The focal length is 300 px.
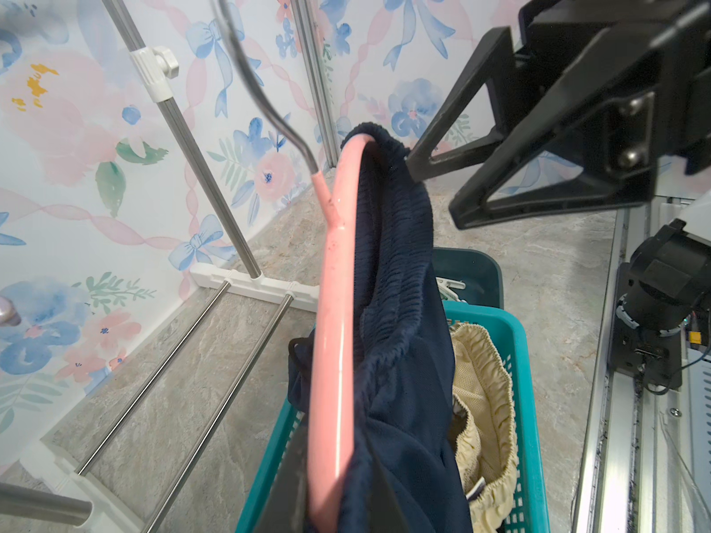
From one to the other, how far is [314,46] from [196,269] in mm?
611

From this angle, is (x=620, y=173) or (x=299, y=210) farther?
(x=299, y=210)

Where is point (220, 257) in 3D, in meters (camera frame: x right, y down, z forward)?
(-0.342, -0.020, 0.734)

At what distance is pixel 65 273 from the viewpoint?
481mm

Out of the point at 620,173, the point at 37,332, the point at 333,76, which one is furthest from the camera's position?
the point at 333,76

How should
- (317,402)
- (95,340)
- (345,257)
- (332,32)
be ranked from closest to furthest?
(317,402) < (345,257) < (95,340) < (332,32)

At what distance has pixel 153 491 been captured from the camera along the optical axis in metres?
0.395

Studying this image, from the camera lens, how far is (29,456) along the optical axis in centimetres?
41.1

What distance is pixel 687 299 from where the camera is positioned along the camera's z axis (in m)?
0.372

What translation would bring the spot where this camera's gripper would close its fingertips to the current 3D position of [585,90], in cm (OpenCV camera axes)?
(8.5, -11.0, 1.6)

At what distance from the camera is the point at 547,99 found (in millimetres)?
118

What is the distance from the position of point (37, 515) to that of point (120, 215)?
0.428m

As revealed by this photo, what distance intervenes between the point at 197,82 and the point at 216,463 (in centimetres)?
65.0

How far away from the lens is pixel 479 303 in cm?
51.2

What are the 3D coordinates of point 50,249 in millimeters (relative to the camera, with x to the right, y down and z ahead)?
(-498, -26, 459)

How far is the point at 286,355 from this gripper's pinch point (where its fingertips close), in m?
0.441

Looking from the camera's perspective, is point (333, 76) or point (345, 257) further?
point (333, 76)

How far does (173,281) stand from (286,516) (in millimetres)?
704

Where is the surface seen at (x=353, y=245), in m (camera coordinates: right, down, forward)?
(-0.001, -0.007, 0.105)

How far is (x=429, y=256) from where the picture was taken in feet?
0.492

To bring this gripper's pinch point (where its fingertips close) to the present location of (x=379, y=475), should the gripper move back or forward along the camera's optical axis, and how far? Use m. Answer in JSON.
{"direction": "back", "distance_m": 0.023}

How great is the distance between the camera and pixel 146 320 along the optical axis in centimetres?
60.9

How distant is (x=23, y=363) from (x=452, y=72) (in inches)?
37.63

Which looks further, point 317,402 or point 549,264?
point 549,264

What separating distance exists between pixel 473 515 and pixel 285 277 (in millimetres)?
510

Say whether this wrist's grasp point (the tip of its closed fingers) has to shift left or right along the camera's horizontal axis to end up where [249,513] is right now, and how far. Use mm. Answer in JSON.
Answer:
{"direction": "left", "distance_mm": 97}

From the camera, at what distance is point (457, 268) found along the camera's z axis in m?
0.549
